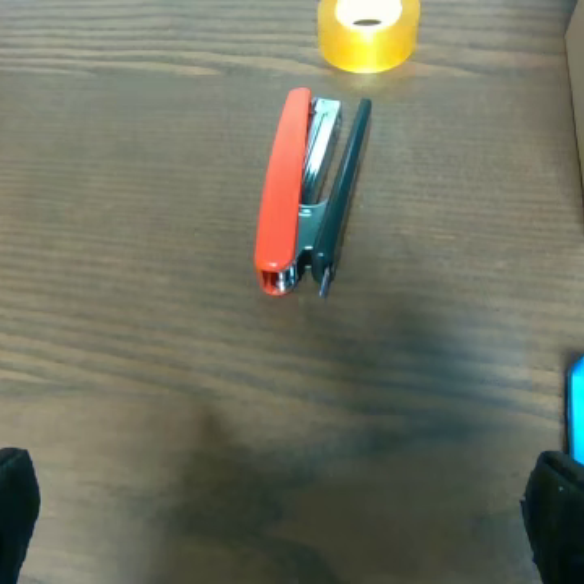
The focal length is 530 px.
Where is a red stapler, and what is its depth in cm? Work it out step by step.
Position in the image: (302, 219)
Edges: (265, 185), (349, 204)
Apparent size = √((349 − 265)² + (204 − 185)²) = 86 px
Physical size ≈ 3.6 cm
Distance from the camera = focal length × physical size ÷ apparent size = 530 × 3.6 ÷ 86 = 22.2 cm
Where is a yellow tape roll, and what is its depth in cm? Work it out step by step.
Position in the image: (367, 26)
Edges: (318, 36), (416, 36)
Apparent size = 416 − 318 = 98 px
Physical size ≈ 5.0 cm
Distance from the camera = focal length × physical size ÷ apparent size = 530 × 5.0 ÷ 98 = 27.0 cm
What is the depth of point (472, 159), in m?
0.238
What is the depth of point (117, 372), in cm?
20.4
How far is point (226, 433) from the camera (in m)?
0.187
